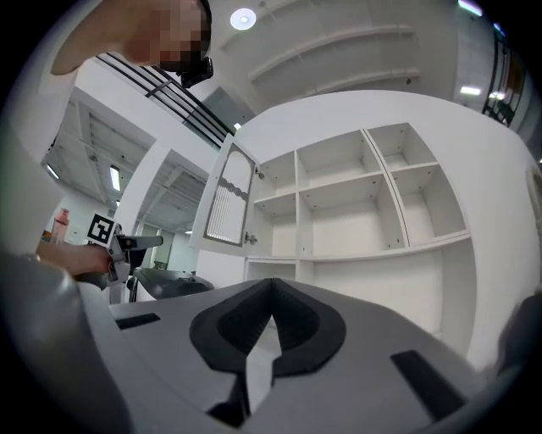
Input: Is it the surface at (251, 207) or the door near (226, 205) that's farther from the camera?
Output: surface at (251, 207)
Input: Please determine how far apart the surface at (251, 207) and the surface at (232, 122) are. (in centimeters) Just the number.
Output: 540.6
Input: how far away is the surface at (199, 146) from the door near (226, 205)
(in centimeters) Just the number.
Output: 157.2
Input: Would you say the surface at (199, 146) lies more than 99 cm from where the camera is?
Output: Yes
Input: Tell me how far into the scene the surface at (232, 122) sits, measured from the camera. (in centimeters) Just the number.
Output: 437.7
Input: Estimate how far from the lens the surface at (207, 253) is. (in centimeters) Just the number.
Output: 125.8
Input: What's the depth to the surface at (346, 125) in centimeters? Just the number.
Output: 89.0
